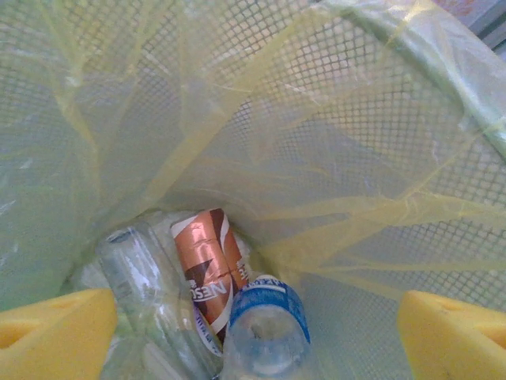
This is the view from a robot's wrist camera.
Query: Seen from the wrist camera, should the robot steer its gripper left or right to approach the bottle at (150, 289)?
Result: left
Query: Would cropping away the left half of the photo leave the part of the bin at (340, 124) in it?
Result: yes
Query: Suppose the right side of the image were blacked out. Would the part of the bin at (340, 124) be hidden?
Result: yes
